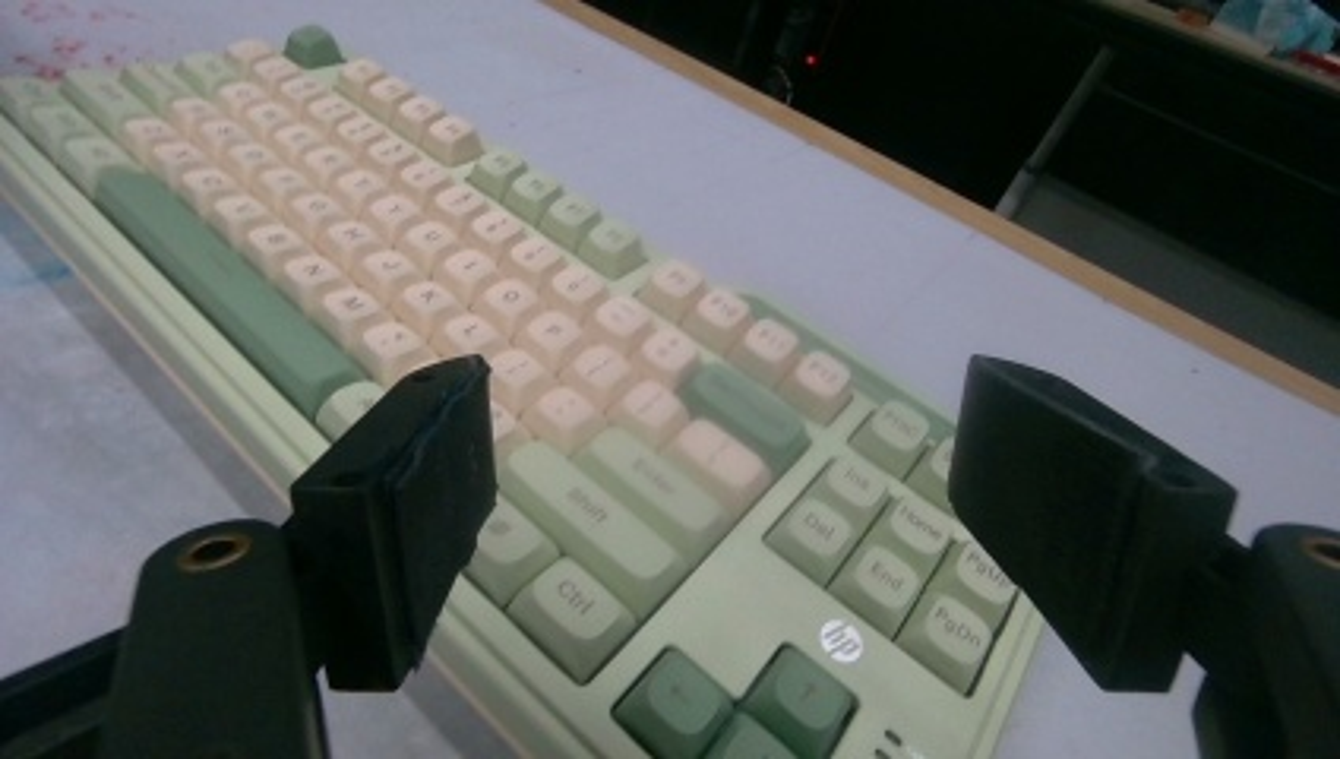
**To slide the Ctrl key seen at column 564, row 608 away from the green space bar, which way do I push it, left or right, from the camera's view? Return JSON.**
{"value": "right"}

**Of the two ends of the x-interval covering the Ctrl key seen at column 564, row 608 and the green space bar, which, right or left, is set by the Ctrl key seen at column 564, row 608? Return JSON.**
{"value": "right"}

**In top-left-origin pixel coordinates, is the y of the Ctrl key seen at column 564, row 608 minus the y of the green space bar positive or negative? Return JSON.**
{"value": "positive"}

